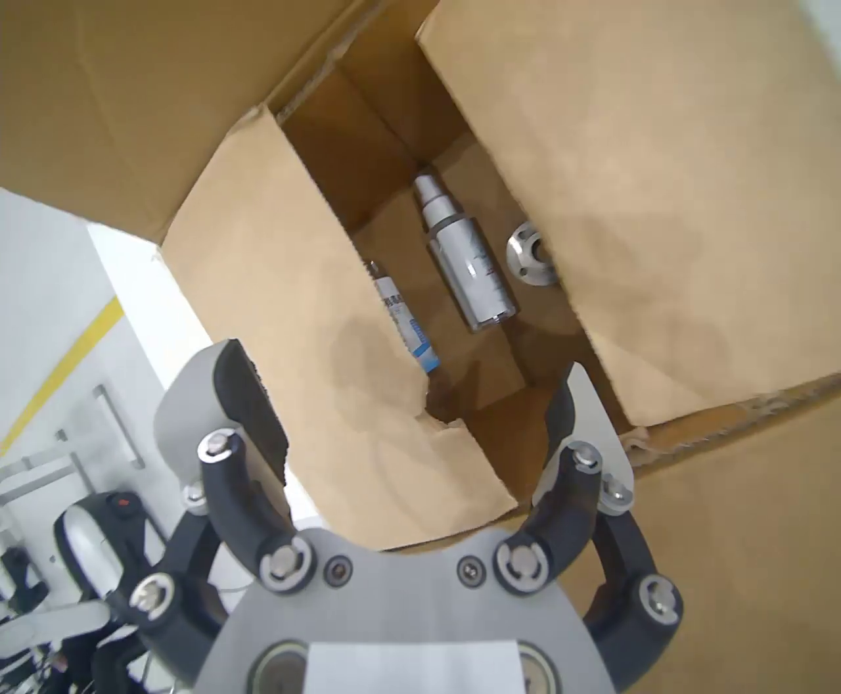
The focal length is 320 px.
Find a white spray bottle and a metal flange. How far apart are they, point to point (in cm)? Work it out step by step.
White spray bottle: pixel (468, 267), depth ≈ 25.9 cm
Metal flange: pixel (527, 255), depth ≈ 25.2 cm
Offset in the image plane ≈ 4.7 cm
Depth offset = 25.9 - 25.2 = 0.7 cm
Total distance = √(offset in the image plane² + depth offset²) = √(4.7² + 0.7²) = 4.8 cm
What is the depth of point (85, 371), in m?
1.41
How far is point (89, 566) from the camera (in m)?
1.35
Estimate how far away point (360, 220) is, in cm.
29.1
